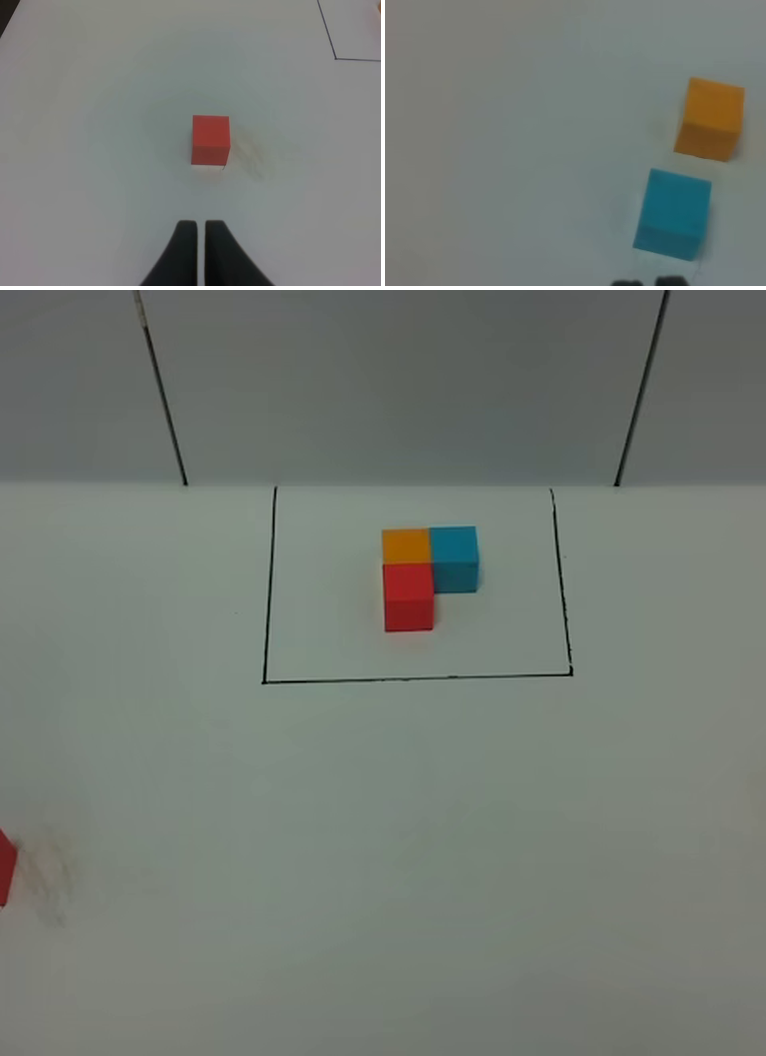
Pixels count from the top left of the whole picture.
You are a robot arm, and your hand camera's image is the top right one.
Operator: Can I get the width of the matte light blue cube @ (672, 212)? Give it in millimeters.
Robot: 41 mm
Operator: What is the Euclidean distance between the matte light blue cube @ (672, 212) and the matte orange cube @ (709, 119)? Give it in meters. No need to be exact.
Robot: Straight line: 0.08 m.
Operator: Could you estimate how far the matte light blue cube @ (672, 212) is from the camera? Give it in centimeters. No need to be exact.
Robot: 35 cm or so.
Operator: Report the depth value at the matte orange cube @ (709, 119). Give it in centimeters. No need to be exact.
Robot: Depth: 38 cm.
